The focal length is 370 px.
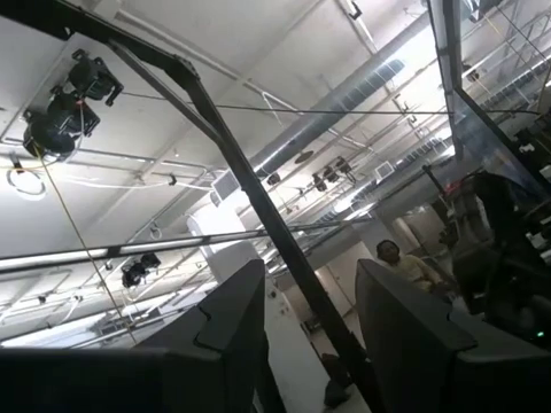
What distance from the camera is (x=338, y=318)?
0.741 meters

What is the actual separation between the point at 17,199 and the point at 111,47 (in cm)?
286.6

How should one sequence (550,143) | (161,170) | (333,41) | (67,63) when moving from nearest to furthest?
1. (550,143)
2. (67,63)
3. (333,41)
4. (161,170)

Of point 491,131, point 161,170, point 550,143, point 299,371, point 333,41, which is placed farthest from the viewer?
point 299,371

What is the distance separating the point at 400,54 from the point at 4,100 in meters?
3.138

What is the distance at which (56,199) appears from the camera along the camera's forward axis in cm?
320.6

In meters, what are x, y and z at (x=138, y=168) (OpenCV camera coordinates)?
(-1.276, -0.358, 3.448)

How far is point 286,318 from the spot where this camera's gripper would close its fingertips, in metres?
5.063

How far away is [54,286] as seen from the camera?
433.5cm

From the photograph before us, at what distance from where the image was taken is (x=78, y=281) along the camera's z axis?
4.533 m

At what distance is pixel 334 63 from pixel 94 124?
2163mm

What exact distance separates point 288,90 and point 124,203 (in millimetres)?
1988

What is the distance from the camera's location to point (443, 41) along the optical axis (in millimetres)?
2839

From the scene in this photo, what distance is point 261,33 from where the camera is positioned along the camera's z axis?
2725 millimetres

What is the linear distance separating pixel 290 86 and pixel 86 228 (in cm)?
247.8

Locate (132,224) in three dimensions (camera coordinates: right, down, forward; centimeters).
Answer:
(-160.7, 19.9, 416.5)

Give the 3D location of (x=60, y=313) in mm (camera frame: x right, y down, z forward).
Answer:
(-2745, 1367, 4688)

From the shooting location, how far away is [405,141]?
15.945ft

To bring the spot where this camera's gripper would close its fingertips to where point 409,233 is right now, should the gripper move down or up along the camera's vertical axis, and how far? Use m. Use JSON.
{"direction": "down", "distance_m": 0.322}

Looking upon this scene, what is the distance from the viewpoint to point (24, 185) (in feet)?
9.433

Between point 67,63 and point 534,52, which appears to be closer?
point 67,63

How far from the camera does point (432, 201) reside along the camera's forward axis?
4669 millimetres

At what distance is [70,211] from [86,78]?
1.557 meters

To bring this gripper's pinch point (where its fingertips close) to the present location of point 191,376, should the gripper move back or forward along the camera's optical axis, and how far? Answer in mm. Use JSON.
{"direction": "back", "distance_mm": 67}

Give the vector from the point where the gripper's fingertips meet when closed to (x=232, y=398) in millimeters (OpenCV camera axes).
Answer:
(-18, 14, -46)

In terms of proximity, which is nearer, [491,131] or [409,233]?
[491,131]

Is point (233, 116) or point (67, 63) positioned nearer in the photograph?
point (67, 63)
